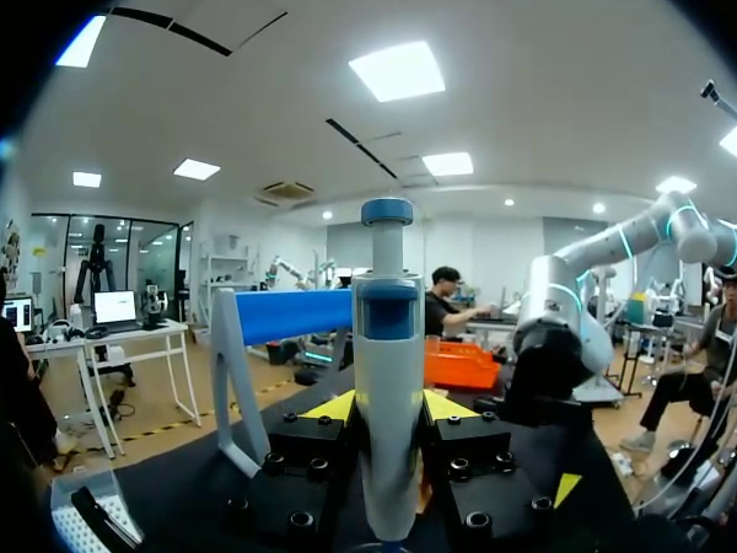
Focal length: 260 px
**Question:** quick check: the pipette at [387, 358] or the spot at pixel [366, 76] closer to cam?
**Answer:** The pipette at [387, 358]

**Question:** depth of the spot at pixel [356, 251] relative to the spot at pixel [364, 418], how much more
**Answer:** 6.10 metres

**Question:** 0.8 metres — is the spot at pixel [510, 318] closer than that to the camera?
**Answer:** No

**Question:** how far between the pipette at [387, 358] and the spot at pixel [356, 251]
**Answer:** 6.14 metres

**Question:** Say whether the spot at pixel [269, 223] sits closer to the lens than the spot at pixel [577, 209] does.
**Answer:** No

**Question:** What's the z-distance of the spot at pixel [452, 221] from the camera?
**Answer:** 5.33 metres

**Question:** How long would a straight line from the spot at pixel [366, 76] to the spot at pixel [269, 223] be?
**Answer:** 4.41 metres

